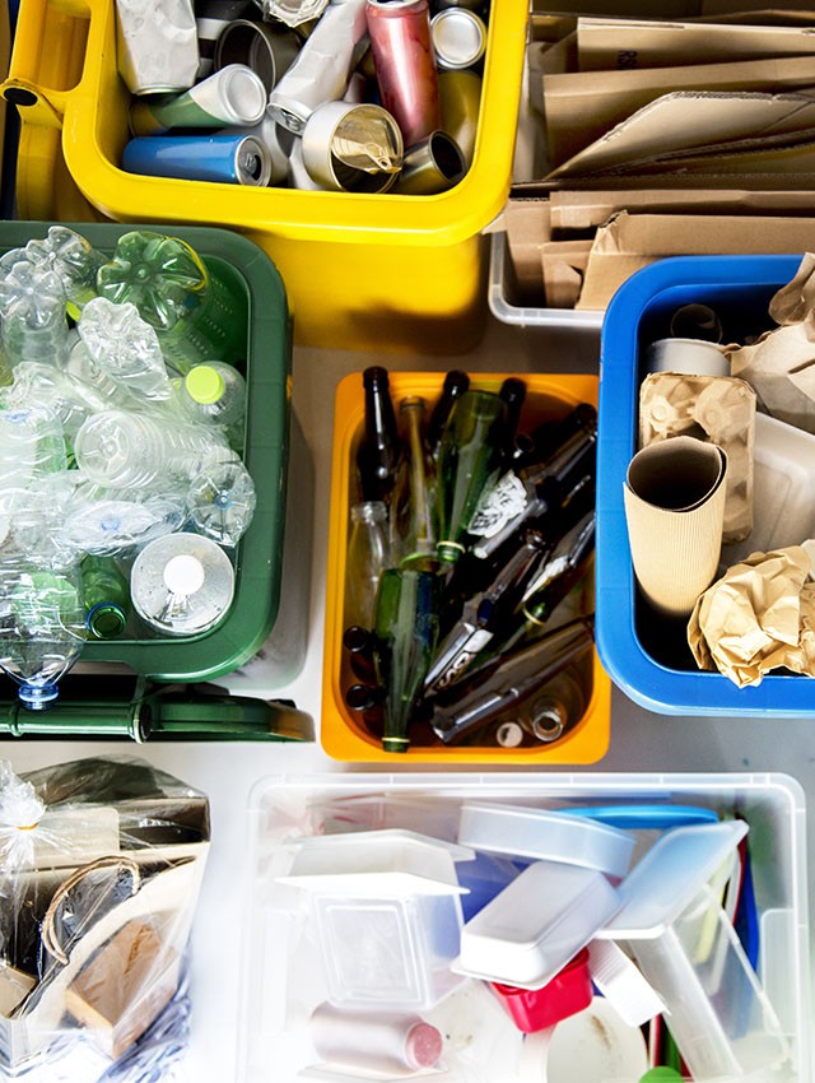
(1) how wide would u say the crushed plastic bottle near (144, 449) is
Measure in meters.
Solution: ~0.07 meters
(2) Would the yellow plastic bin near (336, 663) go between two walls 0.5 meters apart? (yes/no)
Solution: Yes
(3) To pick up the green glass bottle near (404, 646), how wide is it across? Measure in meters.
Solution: ~0.06 meters
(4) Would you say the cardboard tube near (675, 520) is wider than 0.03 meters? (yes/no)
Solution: Yes
